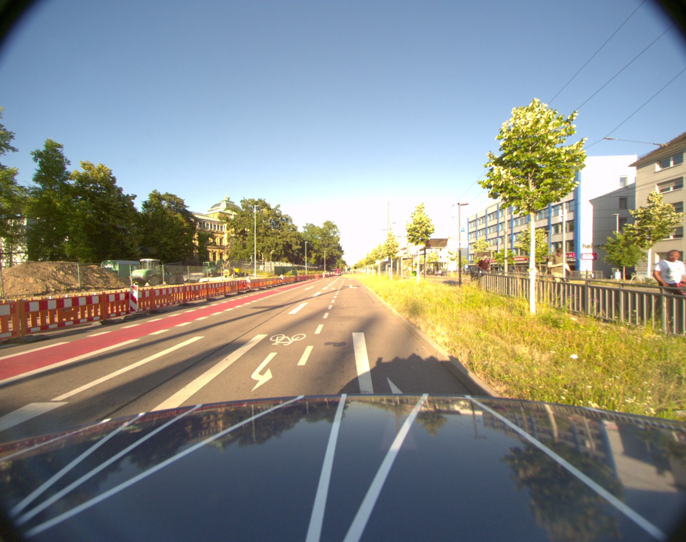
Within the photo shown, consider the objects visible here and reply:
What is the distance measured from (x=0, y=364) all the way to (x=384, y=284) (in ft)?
65.8

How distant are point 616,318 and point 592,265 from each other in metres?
47.8

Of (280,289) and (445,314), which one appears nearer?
(445,314)

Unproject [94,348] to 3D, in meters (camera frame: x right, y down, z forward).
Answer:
(-6.07, 1.83, 5.86)

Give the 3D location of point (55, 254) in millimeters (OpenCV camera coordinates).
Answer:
(-35995, -2439, 30010)

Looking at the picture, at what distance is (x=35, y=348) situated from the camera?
20.1 ft

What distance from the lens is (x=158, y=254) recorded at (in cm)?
4144

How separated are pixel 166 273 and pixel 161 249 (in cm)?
2897

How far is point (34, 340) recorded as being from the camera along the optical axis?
22.8ft

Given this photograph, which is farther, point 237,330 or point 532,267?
point 237,330

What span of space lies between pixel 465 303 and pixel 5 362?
1199 centimetres

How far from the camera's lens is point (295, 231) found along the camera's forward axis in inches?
2778

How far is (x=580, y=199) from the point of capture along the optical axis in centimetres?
3848

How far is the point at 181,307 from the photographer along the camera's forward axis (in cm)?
1260

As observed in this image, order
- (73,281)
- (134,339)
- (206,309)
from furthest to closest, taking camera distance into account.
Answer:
(73,281) → (206,309) → (134,339)

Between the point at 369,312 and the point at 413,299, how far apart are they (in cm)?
354

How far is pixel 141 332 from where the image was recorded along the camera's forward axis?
745 centimetres

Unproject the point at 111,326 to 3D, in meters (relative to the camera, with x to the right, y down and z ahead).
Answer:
(-8.07, 1.83, 8.35)

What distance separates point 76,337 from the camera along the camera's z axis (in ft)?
23.3

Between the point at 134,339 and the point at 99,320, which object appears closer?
the point at 134,339

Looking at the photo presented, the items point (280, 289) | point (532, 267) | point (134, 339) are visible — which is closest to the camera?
point (532, 267)

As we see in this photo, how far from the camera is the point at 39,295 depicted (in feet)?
45.5

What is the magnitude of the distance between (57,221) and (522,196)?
157 ft
